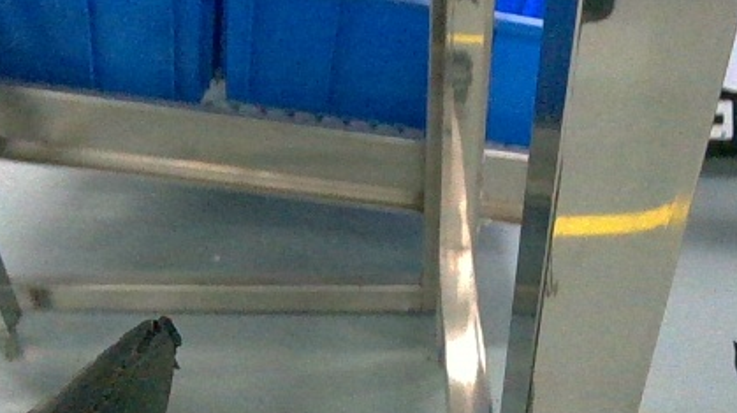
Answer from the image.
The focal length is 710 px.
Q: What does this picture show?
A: A close view of a shiny metal frame with upright posts and horizontal bars, blue plastic bins on it, and a dark object at the lower left.
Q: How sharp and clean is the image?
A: It is somewhat blurry and grainy.
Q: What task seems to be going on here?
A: Unclear; perhaps working near a bin rack
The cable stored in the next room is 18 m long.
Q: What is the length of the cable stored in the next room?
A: 18 m
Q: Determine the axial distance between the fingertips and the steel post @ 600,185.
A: 8.6 centimetres
